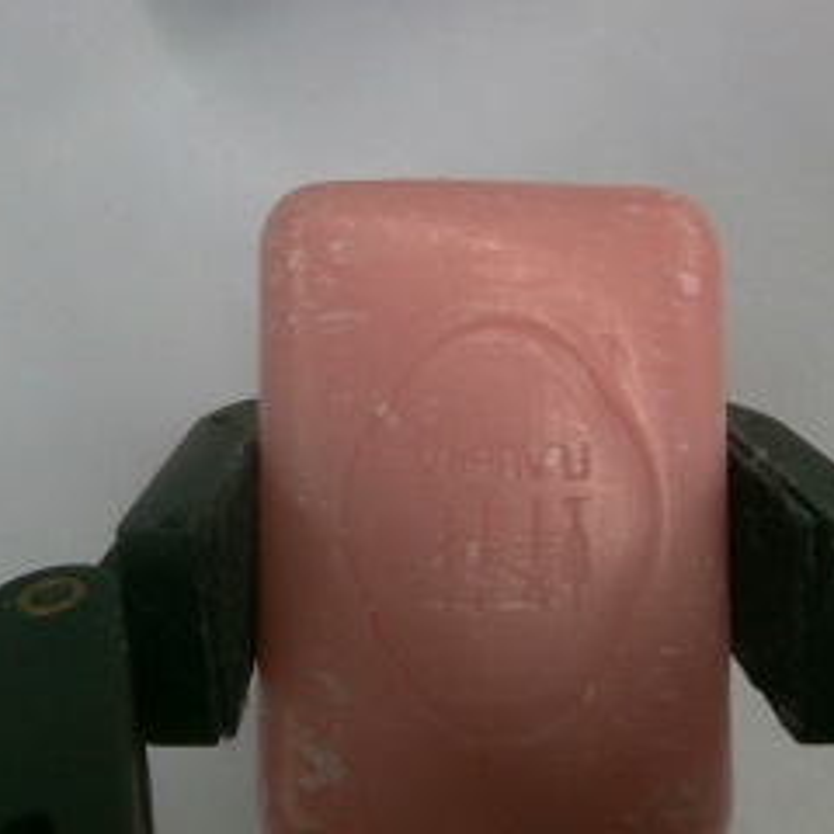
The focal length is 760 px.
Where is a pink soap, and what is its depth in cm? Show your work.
Position in the image: (491, 373)
Edges: (262, 507), (724, 507)
Size in the image = 724 - 262 = 462 px
Actual size ≈ 5.0 cm
Depth = focal length * actual size / size in the image = 760 * 5.0 / 462 = 8.2 cm
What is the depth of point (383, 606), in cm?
7.8
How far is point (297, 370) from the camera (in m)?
0.080
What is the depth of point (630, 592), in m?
0.078
